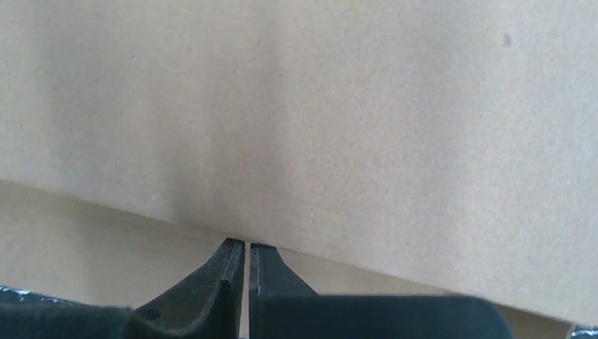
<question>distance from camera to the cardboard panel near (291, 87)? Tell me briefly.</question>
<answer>The depth is 0.118 m.</answer>
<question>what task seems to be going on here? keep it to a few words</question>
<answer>handling a cardboard box flap</answer>
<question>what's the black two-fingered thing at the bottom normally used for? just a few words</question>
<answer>gripping and picking up things</answer>
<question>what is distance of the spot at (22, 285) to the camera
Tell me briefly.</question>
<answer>Around 0.159 m.</answer>
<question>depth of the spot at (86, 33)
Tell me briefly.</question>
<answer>It's 0.110 m away.</answer>
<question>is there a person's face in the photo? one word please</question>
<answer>no</answer>
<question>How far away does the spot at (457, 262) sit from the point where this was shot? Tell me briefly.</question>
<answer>Roughly 0.131 m from the viewpoint.</answer>
